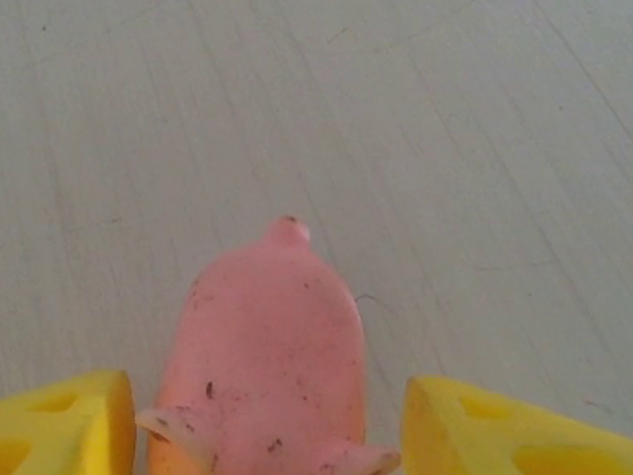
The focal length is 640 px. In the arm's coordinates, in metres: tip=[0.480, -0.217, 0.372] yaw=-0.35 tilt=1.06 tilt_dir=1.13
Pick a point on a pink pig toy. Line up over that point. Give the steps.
Pink pig toy: pixel (257, 431)
Spot straight below the gripper: (271, 407)
Offset right in the image ≈ -0.004 m
Offset up in the image ≈ -0.007 m
Image right, in the arm's axes = (cos(yaw), sin(yaw)) = (cos(-0.35), sin(-0.35)) = (0.939, -0.343)
Image up, in the arm's axes = (-sin(yaw), cos(yaw)) = (0.343, 0.939)
Move = offset right × image right + offset up × image up = -0.004 × (0.939, -0.343) + (-0.007) × (0.343, 0.939) = (-0.006, -0.005) m
New position = tip + move = (0.480, -0.217) + (-0.006, -0.005) = (0.474, -0.222) m
Distance to move = √((-0.006)² + (-0.005)²) = 0.008 m
Lined up before the move (within 0.02 m)? 0.008 < 0.02, so yes
